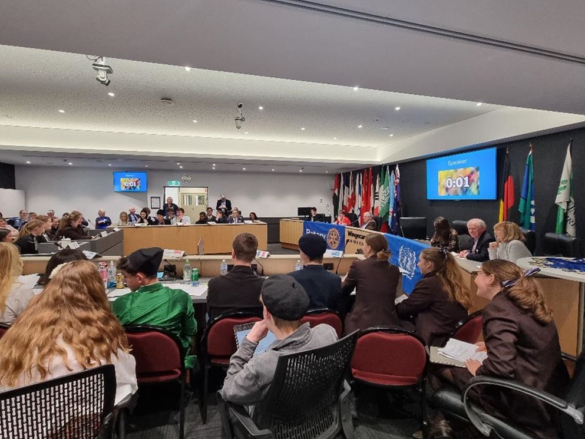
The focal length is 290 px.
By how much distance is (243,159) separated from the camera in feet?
30.4

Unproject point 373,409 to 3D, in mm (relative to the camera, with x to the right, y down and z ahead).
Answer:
(645, 1533, 2434)

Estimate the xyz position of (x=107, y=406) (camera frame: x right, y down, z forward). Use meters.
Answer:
(-0.71, 0.71, 1.11)

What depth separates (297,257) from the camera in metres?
3.64

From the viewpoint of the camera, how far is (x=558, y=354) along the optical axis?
5.16 feet

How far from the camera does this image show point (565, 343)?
115 inches

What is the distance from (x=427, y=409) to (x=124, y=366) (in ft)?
7.68

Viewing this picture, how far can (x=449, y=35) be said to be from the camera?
2297mm

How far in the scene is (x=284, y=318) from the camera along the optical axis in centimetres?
127

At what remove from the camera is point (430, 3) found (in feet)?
6.41

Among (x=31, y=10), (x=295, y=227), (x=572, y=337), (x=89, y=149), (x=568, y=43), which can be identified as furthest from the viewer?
(x=295, y=227)

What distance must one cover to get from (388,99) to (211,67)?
3.96 metres

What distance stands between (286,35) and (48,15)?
167cm

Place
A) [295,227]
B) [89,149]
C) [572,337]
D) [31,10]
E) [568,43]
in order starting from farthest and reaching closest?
[295,227] → [89,149] → [572,337] → [568,43] → [31,10]

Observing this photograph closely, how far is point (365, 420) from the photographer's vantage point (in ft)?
7.58

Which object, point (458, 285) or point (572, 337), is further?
point (572, 337)

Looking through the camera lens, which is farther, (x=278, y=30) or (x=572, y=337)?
(x=572, y=337)

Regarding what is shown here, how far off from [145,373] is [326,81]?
312cm

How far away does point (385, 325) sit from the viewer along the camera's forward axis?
228cm

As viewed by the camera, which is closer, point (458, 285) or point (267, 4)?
point (267, 4)

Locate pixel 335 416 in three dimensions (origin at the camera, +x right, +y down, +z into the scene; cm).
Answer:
(20, 95, 144)

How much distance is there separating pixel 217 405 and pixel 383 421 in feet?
4.37

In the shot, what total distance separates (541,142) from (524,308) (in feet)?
19.5
